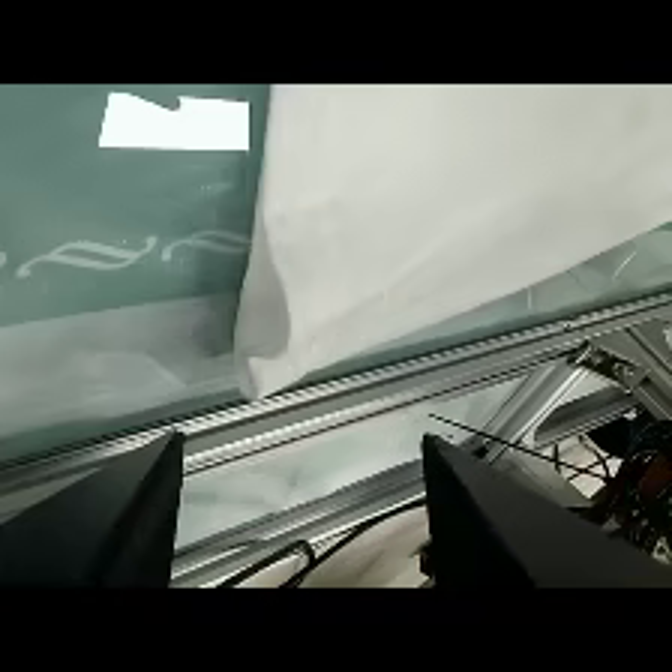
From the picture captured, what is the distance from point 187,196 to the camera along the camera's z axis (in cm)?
17.1

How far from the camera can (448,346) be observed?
1.061 ft

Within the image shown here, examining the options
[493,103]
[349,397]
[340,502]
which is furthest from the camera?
[340,502]

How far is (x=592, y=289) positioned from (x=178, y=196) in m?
0.265

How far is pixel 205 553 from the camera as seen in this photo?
1.142ft

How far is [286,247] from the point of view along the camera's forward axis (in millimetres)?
203

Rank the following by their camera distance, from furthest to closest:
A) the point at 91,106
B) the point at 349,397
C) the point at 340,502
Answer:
the point at 340,502 → the point at 349,397 → the point at 91,106

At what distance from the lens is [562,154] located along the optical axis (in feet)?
0.811

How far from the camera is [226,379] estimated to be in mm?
241

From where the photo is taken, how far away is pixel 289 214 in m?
0.192

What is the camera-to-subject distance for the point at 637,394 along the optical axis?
39.6 cm

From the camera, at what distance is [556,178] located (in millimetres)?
257

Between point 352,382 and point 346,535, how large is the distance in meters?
0.193

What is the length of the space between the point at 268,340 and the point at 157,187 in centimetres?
8.3

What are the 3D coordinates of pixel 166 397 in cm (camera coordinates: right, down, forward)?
(-4.7, 1.6, 22.9)

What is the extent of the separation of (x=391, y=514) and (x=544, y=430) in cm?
15.1

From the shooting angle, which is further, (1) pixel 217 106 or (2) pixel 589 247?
(2) pixel 589 247

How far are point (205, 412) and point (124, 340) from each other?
5.7 centimetres

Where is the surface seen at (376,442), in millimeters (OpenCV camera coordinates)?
(33, 49, 374)

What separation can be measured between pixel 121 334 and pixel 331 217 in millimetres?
66

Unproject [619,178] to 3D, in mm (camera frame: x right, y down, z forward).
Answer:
(121, -67, 285)

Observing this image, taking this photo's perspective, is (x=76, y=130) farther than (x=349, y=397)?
No

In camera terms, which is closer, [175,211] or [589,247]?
[175,211]
